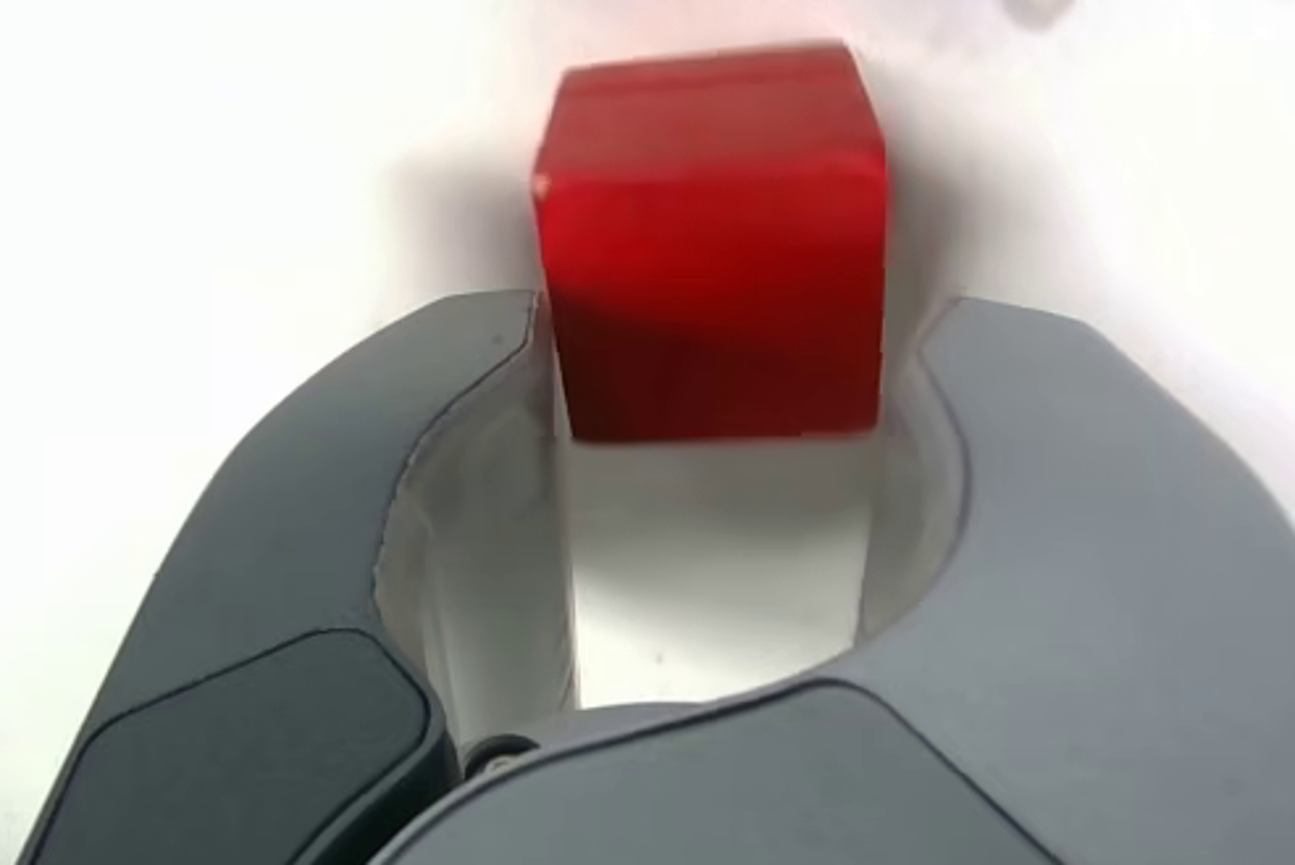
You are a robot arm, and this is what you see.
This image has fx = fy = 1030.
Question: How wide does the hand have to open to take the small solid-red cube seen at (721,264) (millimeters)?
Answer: ~39 mm

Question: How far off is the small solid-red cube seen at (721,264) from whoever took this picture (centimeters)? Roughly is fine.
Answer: ~12 cm

